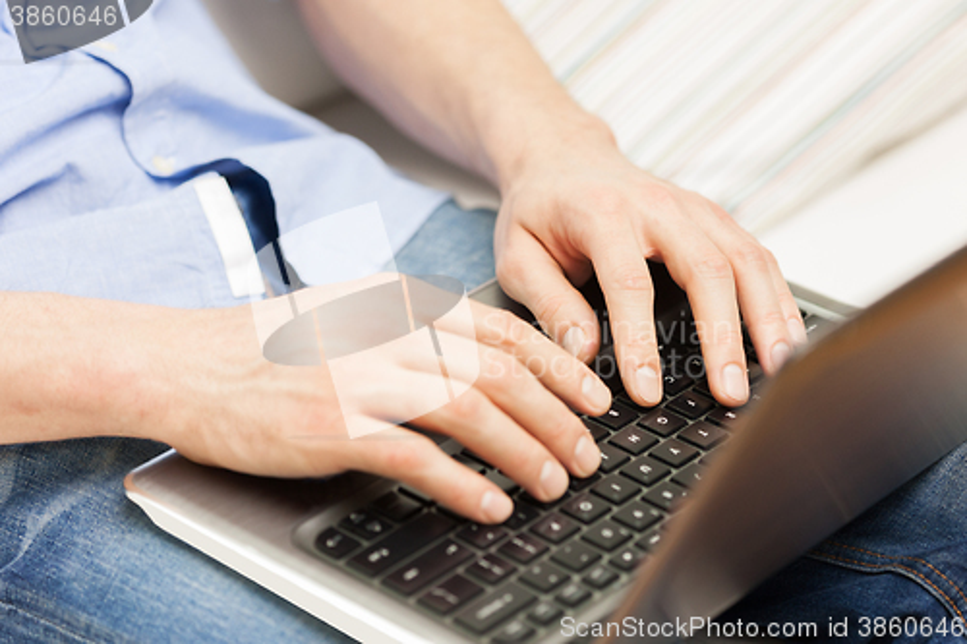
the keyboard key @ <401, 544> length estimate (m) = 0.044
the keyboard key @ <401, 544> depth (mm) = 542
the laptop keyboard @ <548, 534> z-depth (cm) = 54.3
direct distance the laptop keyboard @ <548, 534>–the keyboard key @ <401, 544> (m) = 0.061
